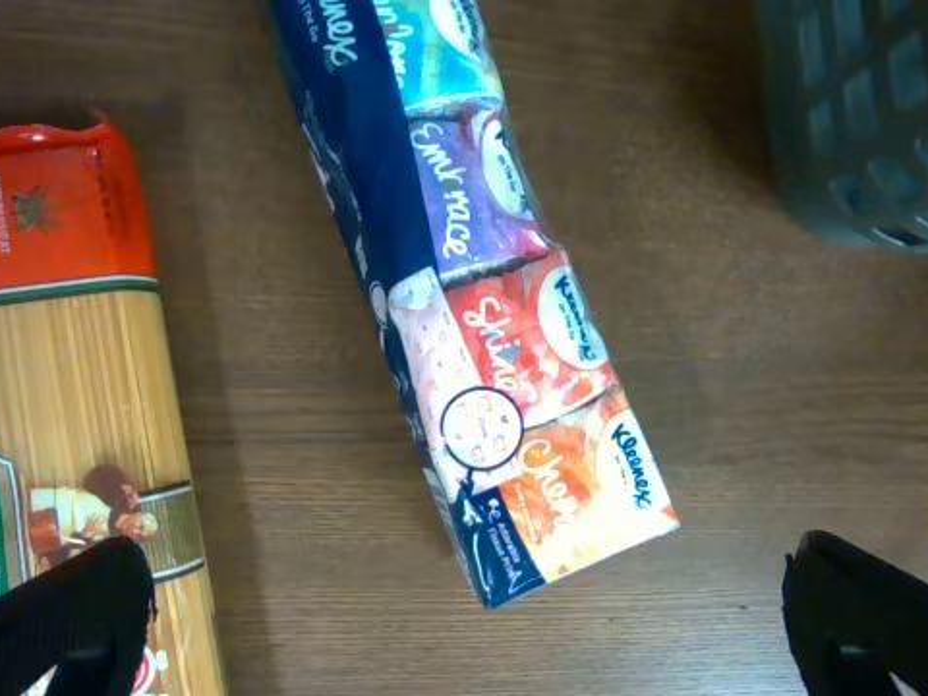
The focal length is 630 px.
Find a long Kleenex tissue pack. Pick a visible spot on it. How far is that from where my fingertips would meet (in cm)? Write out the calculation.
Where the fingertips would meet: at (476, 572), depth ~ 9.5 cm
Long Kleenex tissue pack: at (540, 466), depth ~ 20.5 cm
Ahead = object depth - fingertip depth = 20.5 - 9.5 = 11.0 cm
Right of the fingertips ~ 2.0 cm
Down from the fingertips ~ 0.4 cm
Straight-line distance = sqrt(ahead**2 + right**2 + down**2) = sqrt(11.0**2 + 2.0**2 + 0.4**2) = 11.2 cm
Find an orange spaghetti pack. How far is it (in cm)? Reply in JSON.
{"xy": [49, 435], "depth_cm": 21.2}
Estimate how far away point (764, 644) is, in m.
0.274
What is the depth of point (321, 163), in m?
0.239
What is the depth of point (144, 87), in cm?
25.6
